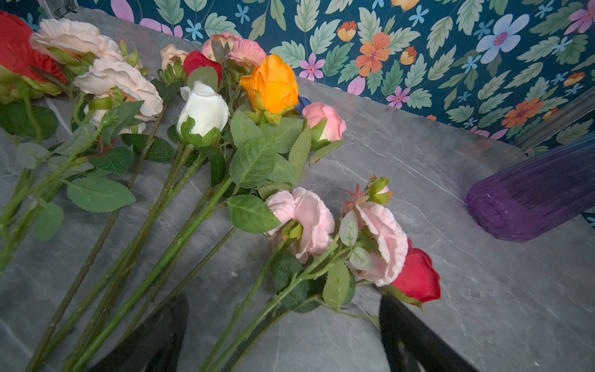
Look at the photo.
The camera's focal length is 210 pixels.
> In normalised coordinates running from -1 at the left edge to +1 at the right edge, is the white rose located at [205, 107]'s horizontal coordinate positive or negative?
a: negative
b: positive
a: negative
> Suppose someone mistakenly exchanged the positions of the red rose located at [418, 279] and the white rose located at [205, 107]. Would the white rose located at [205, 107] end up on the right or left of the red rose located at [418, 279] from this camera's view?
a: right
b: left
a: right
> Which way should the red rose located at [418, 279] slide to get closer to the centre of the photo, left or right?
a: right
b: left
b: left
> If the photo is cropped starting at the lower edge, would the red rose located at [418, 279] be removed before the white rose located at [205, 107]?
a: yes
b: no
a: yes
